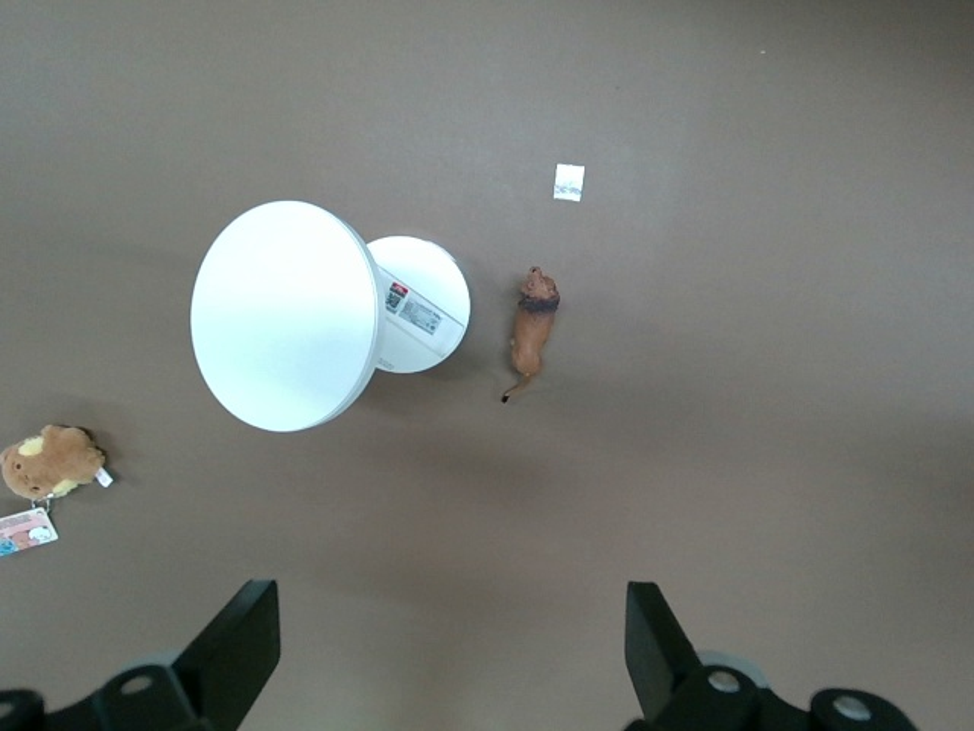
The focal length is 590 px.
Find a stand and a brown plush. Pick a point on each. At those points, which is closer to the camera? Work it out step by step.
Stand: at (291, 314), depth ≈ 28.9 cm
Brown plush: at (50, 462), depth ≈ 53.6 cm
Comparison: 28.9 < 53.6
Answer: stand
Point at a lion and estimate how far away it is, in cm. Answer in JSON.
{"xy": [531, 331], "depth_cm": 48.6}
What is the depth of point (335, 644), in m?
0.609
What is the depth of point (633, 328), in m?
0.542
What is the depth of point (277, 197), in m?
0.517
